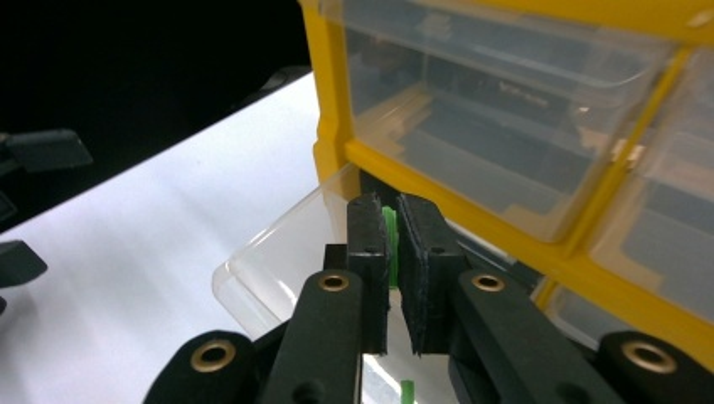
Q: What's the camera's distance to the spot at (x=369, y=138)? I need it in millimetres. Return JSON.
A: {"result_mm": 193}
Q: In this picture, how far from the camera is the spot at (x=47, y=369)? I need it in millimetres. Return JSON.
A: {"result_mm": 252}
Q: What depth does the camera see the spot at (x=472, y=93) at? I need it in millimetres. Return JSON.
A: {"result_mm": 140}
Q: Need depth of the spot at (x=307, y=91) from the camera. I need it in millimetres. Return JSON.
A: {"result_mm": 481}
Q: Tell me how far into the scene the spot at (x=137, y=128) sits, measured from the camera. I need it in millimetres. Return JSON.
A: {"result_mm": 875}
